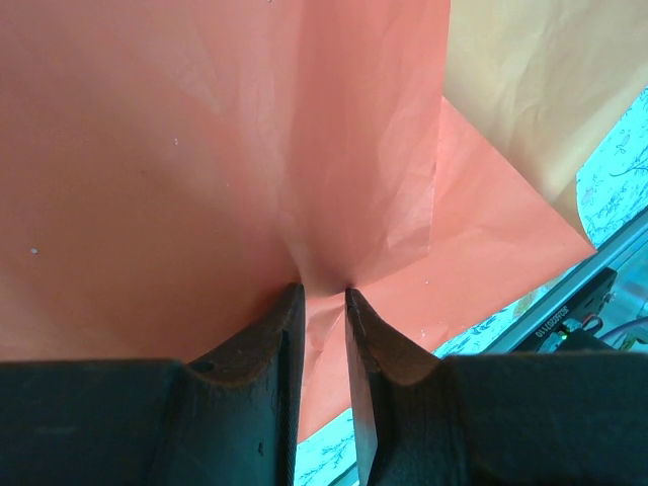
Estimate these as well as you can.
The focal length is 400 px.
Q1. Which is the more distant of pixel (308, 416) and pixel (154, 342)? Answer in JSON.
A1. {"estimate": "pixel (308, 416)"}

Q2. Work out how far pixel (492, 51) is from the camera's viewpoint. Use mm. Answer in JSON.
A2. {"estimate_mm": 155}

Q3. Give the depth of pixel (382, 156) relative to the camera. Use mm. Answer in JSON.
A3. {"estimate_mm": 142}

